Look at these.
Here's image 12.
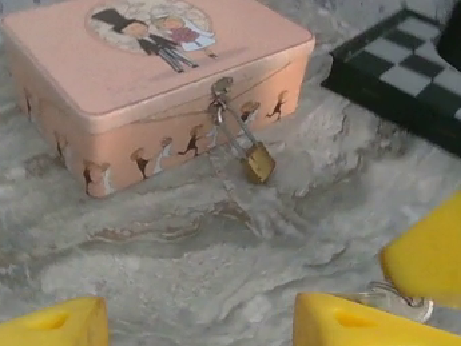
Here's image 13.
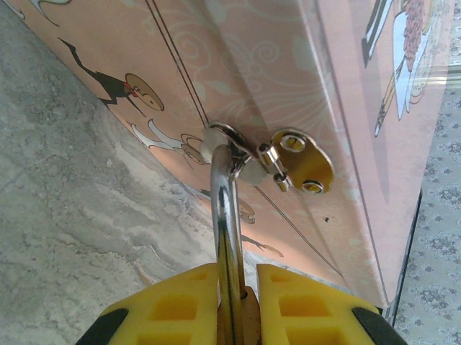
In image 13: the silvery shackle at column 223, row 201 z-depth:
6.6 cm.
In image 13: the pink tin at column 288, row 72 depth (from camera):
5.0 cm.
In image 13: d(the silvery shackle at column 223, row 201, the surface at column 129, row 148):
6.4 cm.
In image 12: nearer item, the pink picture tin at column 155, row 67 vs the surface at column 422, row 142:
The pink picture tin at column 155, row 67.
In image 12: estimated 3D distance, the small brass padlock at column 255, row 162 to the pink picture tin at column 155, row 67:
11.7 cm.
